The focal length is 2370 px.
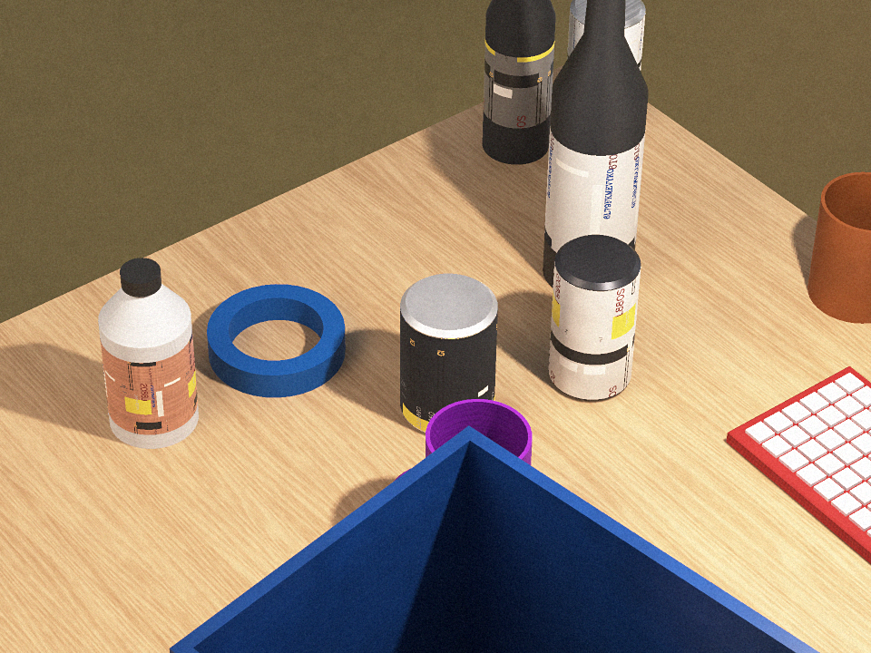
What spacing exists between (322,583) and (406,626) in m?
0.127

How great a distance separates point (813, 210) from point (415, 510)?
1742mm

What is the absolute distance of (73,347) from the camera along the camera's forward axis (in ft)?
6.269

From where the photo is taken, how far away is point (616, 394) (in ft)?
6.130

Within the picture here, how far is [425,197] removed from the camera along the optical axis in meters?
2.062

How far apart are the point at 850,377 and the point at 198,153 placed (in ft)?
5.038

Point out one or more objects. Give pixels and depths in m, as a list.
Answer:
- can (593, 316): 1.807 m

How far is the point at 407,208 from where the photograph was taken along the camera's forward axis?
6.728ft

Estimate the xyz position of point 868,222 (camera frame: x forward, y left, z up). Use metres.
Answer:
(1.968, -0.360, 0.086)

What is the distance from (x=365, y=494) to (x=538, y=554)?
0.944 ft

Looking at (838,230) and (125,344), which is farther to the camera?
(838,230)

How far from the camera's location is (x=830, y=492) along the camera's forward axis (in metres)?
1.773

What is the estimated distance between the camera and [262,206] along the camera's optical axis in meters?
2.050

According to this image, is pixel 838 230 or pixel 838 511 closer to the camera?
pixel 838 511

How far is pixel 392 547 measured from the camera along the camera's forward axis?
1.509 metres

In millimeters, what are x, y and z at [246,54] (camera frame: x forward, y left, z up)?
(3408, 272, 391)

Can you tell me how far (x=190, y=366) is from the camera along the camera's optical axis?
1.799 m
